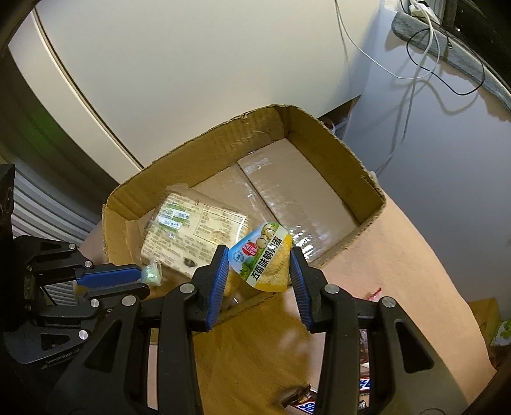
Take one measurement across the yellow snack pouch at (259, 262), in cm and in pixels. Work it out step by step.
Physical size ≈ 3.9 cm
Edges: (257, 290), (262, 225)
Apparent size = √((262 - 257)² + (290 - 225)²) = 65 px
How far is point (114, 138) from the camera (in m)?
0.197
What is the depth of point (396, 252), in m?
0.180
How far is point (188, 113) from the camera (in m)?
0.247
